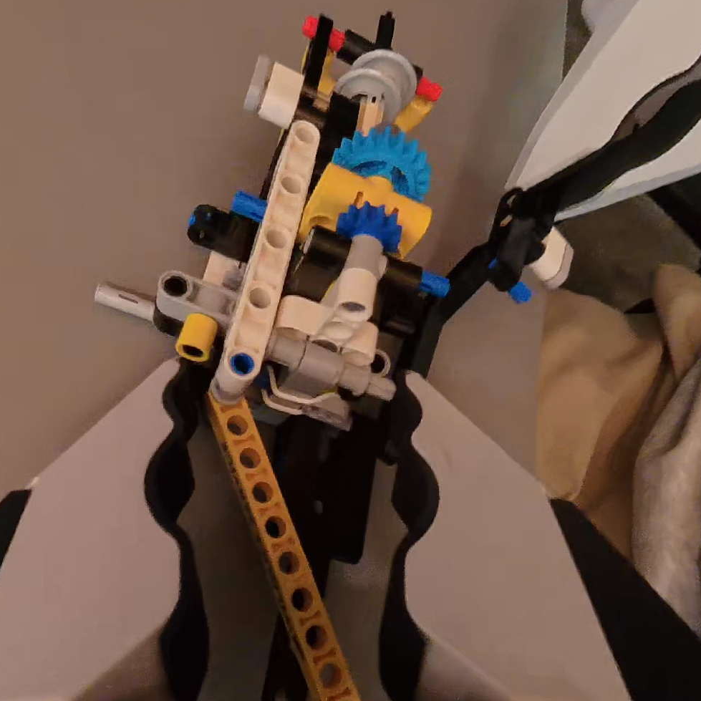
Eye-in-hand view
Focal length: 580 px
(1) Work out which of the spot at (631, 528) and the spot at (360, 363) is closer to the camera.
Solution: the spot at (360, 363)
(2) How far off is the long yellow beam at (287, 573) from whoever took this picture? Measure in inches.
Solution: about 5.0 in
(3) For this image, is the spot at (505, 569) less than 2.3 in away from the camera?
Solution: no
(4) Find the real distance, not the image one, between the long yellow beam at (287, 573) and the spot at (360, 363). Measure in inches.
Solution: about 2.0 in
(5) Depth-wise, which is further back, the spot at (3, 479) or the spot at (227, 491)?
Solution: the spot at (227, 491)
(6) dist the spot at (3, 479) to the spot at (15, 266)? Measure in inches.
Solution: about 2.0 in
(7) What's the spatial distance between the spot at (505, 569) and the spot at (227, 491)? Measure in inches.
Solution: about 3.5 in
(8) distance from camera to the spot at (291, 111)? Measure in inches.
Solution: about 5.8 in
